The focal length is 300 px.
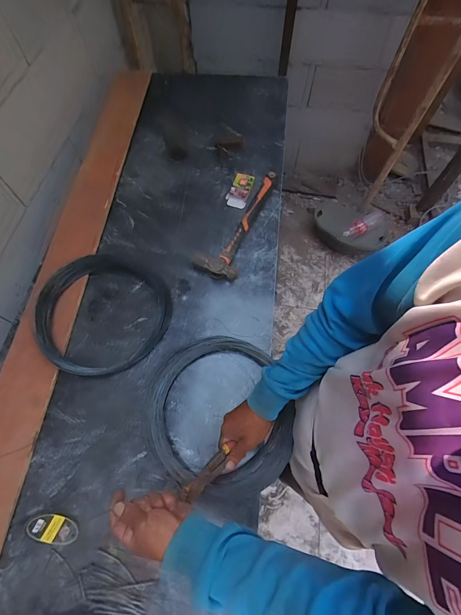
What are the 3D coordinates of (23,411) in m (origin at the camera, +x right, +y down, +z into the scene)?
(-0.421, 0.211, 0.607)

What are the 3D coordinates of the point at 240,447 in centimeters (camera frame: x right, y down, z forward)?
(1.6, 22.3, 47.5)

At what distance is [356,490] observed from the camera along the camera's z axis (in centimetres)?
31.0

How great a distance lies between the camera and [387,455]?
0.893 ft

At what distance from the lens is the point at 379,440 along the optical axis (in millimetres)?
273

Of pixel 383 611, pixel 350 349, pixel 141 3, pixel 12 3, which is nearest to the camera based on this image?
pixel 383 611

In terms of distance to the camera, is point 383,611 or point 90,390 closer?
point 383,611

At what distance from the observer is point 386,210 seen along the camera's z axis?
72.05 inches

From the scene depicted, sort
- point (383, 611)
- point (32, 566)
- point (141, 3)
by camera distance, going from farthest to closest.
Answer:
point (141, 3)
point (32, 566)
point (383, 611)

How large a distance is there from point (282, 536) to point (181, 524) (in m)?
1.003

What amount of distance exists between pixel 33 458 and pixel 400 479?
647 millimetres

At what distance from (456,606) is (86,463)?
0.591 m

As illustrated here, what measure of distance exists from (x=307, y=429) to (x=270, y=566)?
0.564 feet

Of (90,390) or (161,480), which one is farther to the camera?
(90,390)

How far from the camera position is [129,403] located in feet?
2.056

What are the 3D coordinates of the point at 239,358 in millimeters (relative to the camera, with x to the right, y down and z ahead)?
(20, 113, 660)

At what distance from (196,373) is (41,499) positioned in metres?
0.364

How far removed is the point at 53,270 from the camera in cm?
74.1

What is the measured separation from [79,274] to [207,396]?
0.424 m

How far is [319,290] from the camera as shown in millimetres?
1580

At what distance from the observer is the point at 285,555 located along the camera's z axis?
369 mm

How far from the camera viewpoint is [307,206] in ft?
6.012

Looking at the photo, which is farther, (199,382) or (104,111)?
(104,111)
